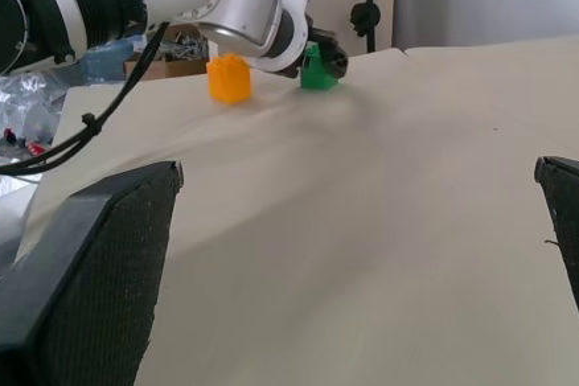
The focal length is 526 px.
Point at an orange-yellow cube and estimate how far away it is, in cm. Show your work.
Pixel: (228, 80)
Edge pixels: (208, 78), (250, 78)
Size in the image = 250 − 208 = 42 px
True size ≈ 4.4 cm
Distance = focal length × true size / size in the image = 526 × 4.4 / 42 = 55.1 cm
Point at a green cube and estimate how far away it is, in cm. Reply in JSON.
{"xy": [313, 70], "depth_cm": 57.0}
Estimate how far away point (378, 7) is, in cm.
120.9
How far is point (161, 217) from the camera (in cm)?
9.3
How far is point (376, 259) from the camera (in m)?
0.310
